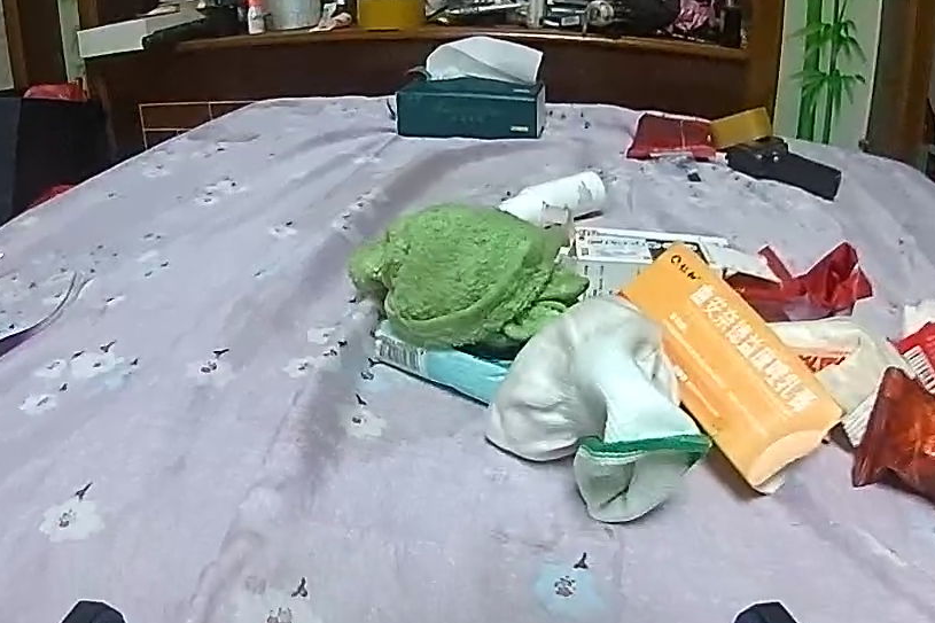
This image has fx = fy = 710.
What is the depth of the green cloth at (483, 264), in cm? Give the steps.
True span ≈ 7.3 cm
Opposite edges: (392, 331), (537, 226)
Span in the image = √((537 − 392)² + (331 − 226)²) = 179 px
Depth = focal length × true span ÷ span in the image = 710 × 7.3 ÷ 179 = 29.0 cm
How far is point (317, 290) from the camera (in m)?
0.378
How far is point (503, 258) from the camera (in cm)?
27.3
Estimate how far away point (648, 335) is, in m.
0.228
